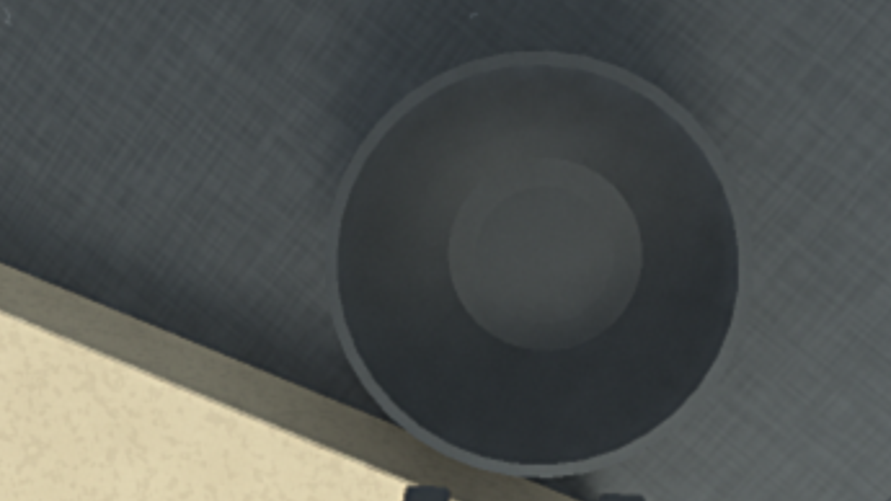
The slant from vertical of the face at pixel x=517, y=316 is 89 deg.
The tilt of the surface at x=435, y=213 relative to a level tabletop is 43 deg.
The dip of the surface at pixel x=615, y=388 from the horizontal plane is 57 deg.
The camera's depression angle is 78 deg.
